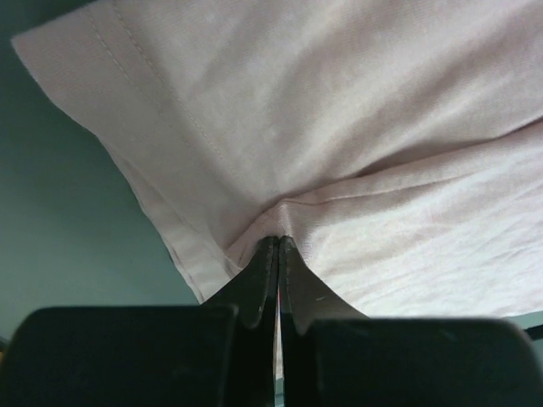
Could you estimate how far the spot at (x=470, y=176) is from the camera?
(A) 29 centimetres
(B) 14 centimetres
B
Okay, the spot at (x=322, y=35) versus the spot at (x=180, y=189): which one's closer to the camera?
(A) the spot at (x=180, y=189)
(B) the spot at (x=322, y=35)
B
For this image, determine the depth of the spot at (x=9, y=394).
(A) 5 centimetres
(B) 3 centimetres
B
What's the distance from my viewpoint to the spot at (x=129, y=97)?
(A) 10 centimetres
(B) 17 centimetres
A
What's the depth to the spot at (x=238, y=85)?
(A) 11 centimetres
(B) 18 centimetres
A
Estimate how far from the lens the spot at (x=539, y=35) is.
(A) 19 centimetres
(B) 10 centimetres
B
